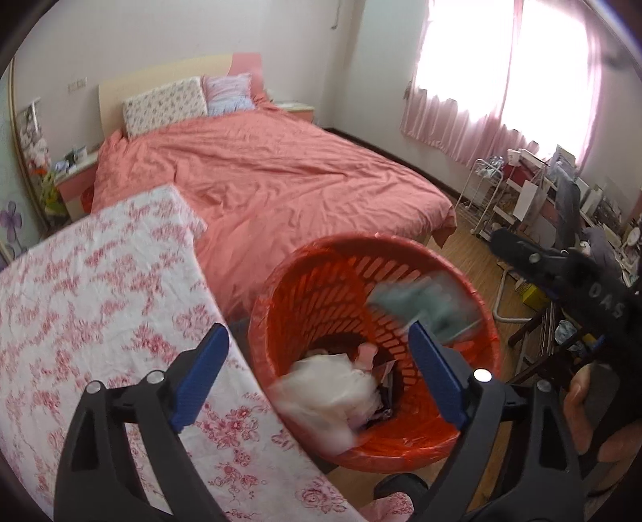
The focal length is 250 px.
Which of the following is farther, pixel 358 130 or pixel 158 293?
pixel 358 130

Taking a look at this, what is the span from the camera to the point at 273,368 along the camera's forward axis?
0.611ft

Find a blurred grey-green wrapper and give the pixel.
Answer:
(425, 301)

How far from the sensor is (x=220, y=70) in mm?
1476

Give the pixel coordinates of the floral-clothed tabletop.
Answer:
[100,289]

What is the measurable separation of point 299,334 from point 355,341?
140 mm

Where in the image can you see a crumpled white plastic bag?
(333, 392)

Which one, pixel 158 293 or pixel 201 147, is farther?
pixel 201 147

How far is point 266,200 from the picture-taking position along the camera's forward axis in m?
0.776

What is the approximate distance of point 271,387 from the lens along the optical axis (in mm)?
173

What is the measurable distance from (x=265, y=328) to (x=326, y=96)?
3.061 metres

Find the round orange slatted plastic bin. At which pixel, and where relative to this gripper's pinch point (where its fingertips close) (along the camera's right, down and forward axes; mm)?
[428,428], offset (113, 137, 65)

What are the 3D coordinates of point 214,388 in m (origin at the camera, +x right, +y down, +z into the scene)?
(-0.080, 0.095, 0.157)

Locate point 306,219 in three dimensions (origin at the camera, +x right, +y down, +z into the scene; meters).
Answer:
(-0.038, -0.127, 0.707)

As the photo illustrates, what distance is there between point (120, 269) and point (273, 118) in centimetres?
169.7

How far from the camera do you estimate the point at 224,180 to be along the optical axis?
2.829ft

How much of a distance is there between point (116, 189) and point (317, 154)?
963mm

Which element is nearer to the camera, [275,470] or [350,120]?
[275,470]

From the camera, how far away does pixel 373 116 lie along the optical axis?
2349 mm

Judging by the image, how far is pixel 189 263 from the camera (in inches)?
9.42

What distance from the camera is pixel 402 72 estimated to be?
1.837m
